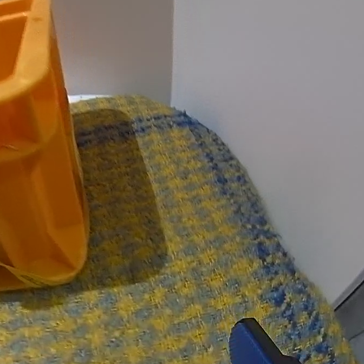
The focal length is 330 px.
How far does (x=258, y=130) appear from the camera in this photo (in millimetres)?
284

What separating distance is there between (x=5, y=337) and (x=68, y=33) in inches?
13.19

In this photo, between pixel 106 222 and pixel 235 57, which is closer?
pixel 106 222

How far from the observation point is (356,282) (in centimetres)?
19.6

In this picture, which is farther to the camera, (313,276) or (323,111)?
(313,276)

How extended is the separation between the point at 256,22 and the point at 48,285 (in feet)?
0.83

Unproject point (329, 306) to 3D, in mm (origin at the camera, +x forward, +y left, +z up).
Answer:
(220, -116, -86)

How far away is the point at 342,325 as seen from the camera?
0.725 feet

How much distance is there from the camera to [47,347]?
0.17 meters

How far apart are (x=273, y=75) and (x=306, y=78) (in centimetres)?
3.9

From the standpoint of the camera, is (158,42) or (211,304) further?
(158,42)

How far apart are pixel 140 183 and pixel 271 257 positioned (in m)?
0.12

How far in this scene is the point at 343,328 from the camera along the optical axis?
22.6cm

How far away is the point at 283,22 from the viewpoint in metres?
0.21

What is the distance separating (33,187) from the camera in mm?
151

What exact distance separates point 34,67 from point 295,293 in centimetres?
20.9

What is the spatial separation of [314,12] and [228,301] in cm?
19.5

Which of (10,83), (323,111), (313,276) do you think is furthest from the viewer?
(313,276)

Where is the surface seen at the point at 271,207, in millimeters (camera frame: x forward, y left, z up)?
(281, -78, -20)

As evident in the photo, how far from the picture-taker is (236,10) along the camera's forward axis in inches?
10.40

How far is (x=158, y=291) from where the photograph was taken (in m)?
0.20

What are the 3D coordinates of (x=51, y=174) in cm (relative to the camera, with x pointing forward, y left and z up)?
(16.2, 6.7, 0.4)

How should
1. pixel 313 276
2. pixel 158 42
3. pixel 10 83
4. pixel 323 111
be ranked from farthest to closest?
pixel 158 42
pixel 313 276
pixel 323 111
pixel 10 83
